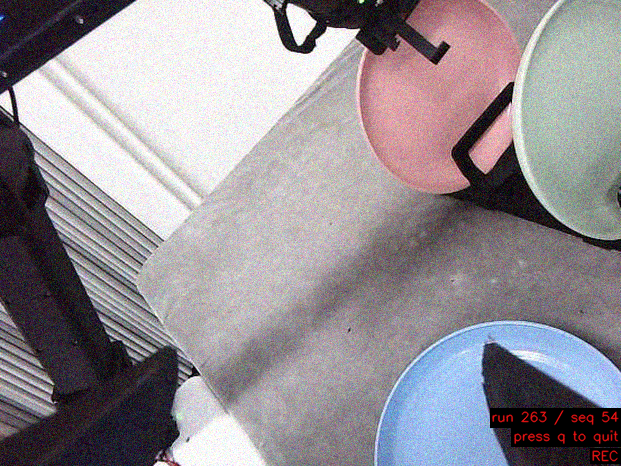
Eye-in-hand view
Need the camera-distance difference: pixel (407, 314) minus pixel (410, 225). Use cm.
Estimated -7.9 centimeters.

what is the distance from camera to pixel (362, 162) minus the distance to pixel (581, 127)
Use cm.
It's 33.1 centimeters deeper.

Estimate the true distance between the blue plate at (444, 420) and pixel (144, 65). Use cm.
Close to 136.6 centimeters.

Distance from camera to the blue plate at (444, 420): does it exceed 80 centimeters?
no

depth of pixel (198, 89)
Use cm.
About 157.6 centimeters from the camera.

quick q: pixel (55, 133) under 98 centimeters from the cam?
no

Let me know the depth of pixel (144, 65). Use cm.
The camera is 147.6 centimeters from pixel (144, 65).

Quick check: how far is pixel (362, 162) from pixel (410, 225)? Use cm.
That's roughly 17.2 centimeters.

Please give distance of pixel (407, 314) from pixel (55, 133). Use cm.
My estimate is 125.2 centimeters.

